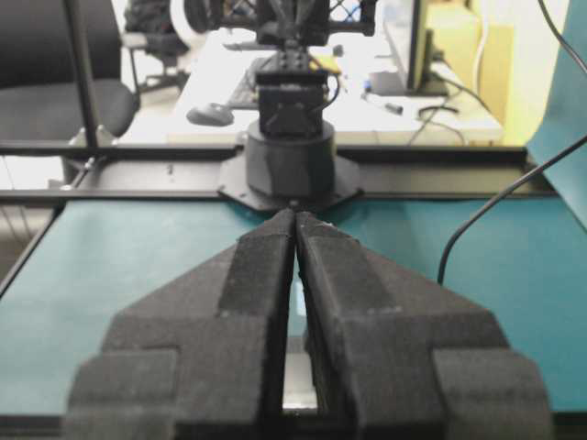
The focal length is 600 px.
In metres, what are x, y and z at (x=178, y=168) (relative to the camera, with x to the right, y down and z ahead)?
(-0.165, -0.087, 0.877)

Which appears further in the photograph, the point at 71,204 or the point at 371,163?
the point at 371,163

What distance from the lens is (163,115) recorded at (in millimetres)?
3213

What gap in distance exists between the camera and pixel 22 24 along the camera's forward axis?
1.99 meters

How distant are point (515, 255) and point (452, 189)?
0.15 metres

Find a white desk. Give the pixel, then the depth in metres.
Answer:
(220,91), 1.266 metres

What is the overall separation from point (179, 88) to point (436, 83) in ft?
8.17

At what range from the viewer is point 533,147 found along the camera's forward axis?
2.607ft

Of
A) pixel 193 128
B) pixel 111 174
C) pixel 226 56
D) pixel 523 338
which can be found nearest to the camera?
pixel 523 338

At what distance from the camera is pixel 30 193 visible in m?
0.78

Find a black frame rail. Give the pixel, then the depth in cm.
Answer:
(138, 179), 84.3 cm

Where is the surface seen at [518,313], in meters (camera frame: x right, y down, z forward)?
(0.234, 0.088, 0.611)

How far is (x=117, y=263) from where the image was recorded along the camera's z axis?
2.186ft

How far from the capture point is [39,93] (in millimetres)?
2110

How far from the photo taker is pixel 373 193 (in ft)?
2.62

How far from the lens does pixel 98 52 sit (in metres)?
2.10

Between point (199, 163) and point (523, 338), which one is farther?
point (199, 163)

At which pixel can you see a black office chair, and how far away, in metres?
(54, 83), 2.145 metres

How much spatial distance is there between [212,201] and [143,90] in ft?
9.63

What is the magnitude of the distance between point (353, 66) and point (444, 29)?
0.42 metres
